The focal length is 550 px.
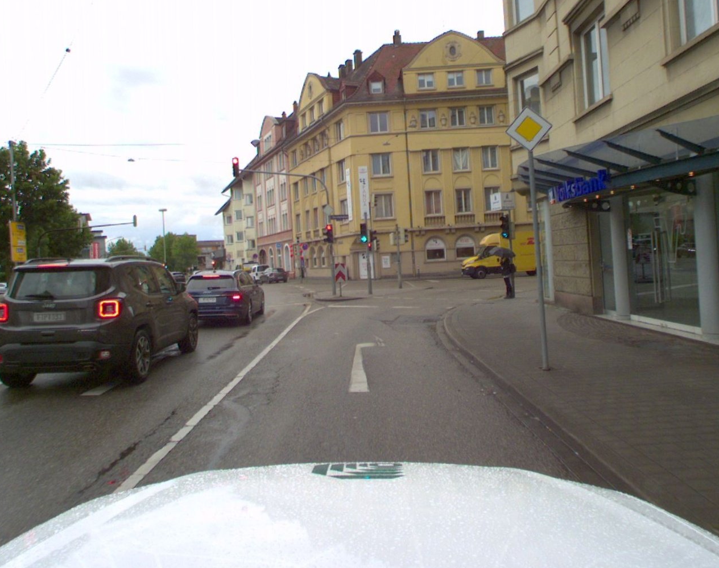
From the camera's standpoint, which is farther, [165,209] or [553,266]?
[165,209]

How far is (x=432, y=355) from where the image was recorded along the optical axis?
8.61 m

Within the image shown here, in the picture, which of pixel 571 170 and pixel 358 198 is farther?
pixel 358 198

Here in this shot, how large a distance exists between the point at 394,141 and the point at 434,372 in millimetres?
37203

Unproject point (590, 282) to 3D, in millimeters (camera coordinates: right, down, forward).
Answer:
(5125, -50, 12338)

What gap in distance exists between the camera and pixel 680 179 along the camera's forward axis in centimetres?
834

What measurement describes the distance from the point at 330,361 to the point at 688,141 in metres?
5.72

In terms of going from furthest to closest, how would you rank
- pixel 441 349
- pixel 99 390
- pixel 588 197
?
1. pixel 588 197
2. pixel 441 349
3. pixel 99 390

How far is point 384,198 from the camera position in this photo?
43085mm

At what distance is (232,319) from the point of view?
13.3 m

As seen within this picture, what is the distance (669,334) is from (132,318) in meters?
8.11

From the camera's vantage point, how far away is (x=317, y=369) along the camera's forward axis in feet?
25.2

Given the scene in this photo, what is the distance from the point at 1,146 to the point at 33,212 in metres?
4.79

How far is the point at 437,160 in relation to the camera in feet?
141

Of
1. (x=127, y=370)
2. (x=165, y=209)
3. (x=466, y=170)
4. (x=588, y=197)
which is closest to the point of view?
(x=127, y=370)

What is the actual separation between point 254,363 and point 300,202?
156ft

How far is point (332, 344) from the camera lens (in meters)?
10.1

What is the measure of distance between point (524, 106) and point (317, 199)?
43.6 m

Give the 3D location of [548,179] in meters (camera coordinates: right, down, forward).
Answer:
(3.76, -2.05, 10.92)

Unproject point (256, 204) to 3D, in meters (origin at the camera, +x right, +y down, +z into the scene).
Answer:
(-13.44, -10.19, 71.16)

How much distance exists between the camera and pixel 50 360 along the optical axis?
6.61 metres

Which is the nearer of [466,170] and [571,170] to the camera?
[571,170]

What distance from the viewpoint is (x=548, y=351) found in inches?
318
